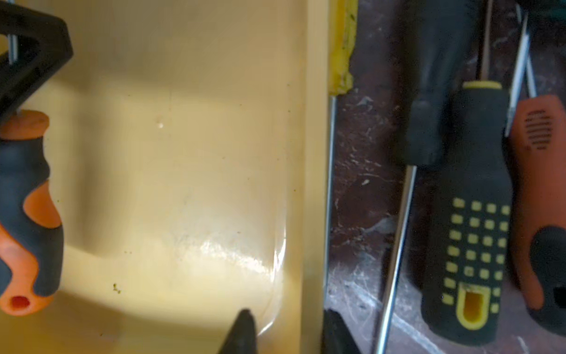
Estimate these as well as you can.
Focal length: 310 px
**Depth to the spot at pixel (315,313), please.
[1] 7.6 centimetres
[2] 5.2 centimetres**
1

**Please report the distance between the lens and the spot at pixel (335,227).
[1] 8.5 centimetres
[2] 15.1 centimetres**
2

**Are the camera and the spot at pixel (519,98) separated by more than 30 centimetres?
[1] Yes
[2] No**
2

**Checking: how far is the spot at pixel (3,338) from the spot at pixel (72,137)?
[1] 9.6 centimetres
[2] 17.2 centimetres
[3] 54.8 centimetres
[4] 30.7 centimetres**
1

